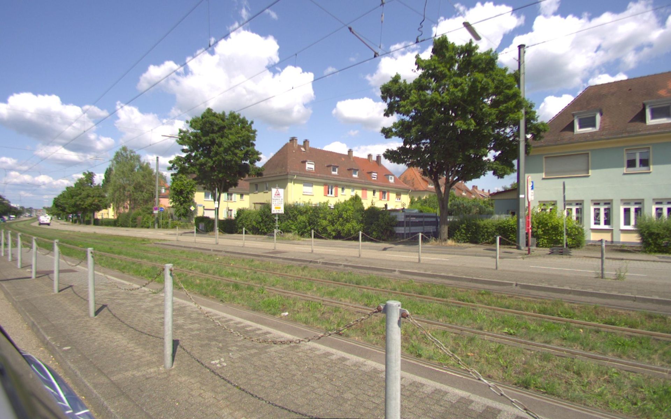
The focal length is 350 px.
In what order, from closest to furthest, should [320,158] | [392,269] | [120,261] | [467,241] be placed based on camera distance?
[392,269] < [120,261] < [467,241] < [320,158]

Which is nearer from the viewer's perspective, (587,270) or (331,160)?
(587,270)

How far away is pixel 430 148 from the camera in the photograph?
2171cm

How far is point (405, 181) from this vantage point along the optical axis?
66936 mm

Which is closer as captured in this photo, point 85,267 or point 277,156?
point 85,267

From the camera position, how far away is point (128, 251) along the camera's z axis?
17.5 meters

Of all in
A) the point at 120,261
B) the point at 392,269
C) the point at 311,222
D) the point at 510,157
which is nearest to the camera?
the point at 392,269

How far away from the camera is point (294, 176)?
3936 centimetres

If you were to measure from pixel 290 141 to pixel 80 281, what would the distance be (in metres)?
39.0

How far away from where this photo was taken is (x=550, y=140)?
22.6m

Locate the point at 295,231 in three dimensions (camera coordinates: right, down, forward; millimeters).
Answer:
(-2974, 1943, 29886)

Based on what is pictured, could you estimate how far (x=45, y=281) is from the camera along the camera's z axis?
304 inches

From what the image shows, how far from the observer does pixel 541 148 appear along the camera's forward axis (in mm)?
22557

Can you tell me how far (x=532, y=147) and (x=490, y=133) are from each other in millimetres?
4242

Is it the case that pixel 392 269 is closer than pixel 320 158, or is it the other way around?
pixel 392 269

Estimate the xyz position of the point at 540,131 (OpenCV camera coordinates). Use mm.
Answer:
(11662, -4169, 19317)

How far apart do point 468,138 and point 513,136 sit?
12.8ft

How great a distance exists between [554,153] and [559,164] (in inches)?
31.0

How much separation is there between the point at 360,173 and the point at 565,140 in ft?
101

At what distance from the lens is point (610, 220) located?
20.6 meters

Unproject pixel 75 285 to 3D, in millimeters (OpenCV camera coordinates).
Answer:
(-5360, 1574, 7338)

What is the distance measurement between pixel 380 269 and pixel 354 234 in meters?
14.8

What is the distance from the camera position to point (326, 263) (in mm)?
11731
